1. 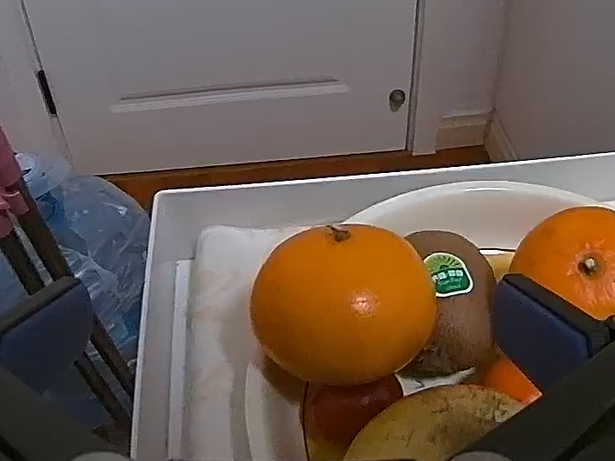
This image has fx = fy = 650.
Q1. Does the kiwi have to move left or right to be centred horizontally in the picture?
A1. Left.

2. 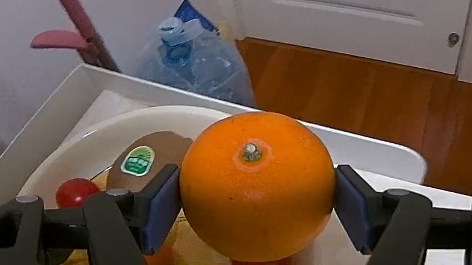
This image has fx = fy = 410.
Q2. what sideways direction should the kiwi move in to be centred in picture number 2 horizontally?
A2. Right.

